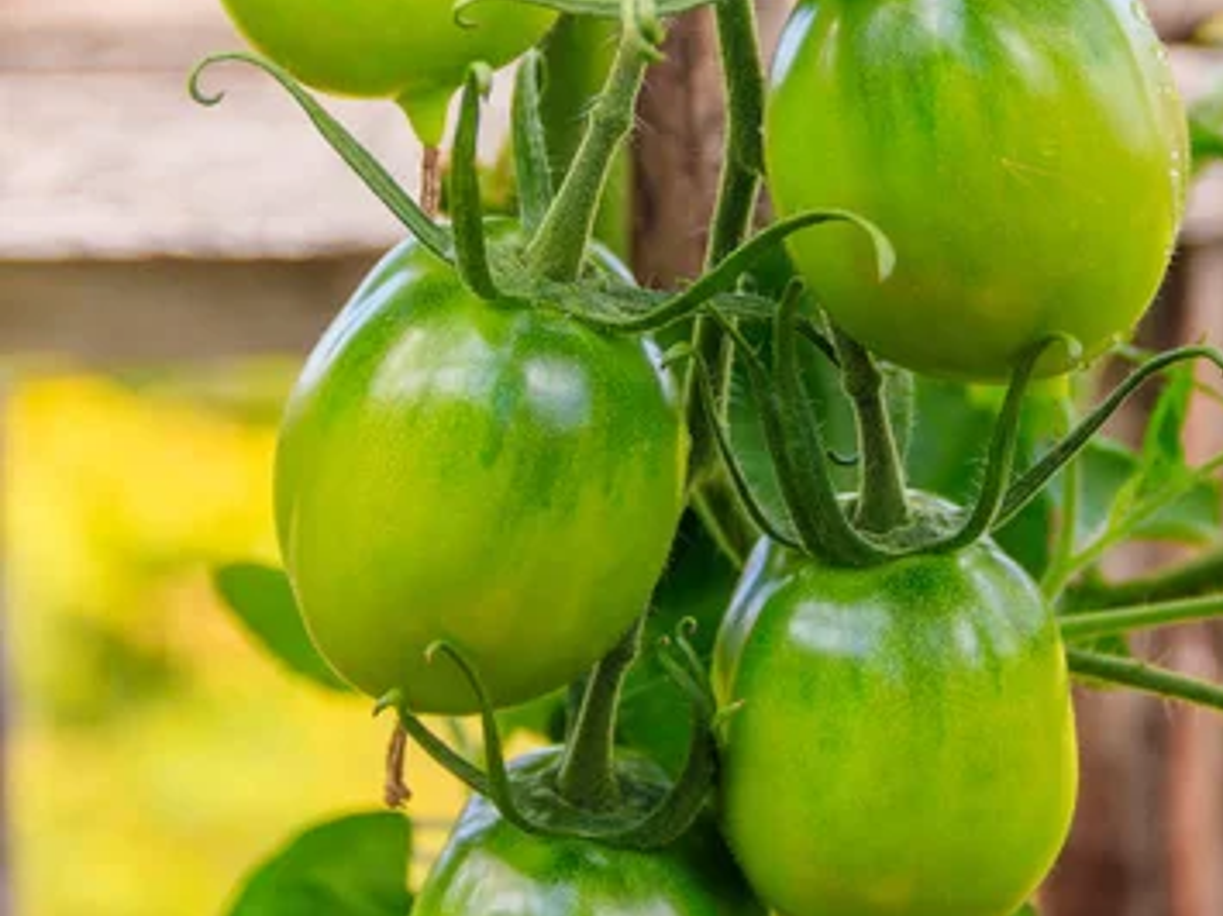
### What's the range from the camera to the green calyx located at 535,225? (Unit: mm)
494

### Quick question, how long is the green calyx located at 535,225? (Unit: mm)
91

